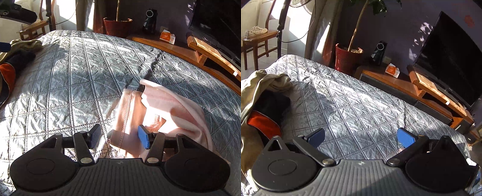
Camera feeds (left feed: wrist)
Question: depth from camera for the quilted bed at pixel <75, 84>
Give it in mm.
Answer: 231

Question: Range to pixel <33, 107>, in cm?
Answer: 18.3

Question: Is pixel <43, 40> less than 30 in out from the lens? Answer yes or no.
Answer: Yes

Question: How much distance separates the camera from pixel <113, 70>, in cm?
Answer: 26.9

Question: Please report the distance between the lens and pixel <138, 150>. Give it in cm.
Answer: 13.2

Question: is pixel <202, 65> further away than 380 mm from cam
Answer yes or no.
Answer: Yes

